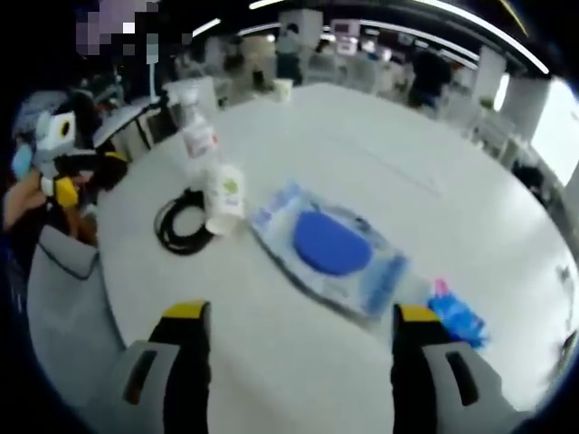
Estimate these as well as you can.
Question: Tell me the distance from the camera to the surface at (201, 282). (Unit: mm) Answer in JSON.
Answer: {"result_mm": 220}

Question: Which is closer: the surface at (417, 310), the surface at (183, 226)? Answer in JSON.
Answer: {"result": "surface at (417, 310)"}

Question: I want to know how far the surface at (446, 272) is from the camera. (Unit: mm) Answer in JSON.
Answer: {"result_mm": 220}

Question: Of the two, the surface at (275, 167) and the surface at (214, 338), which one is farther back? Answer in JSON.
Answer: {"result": "surface at (275, 167)"}

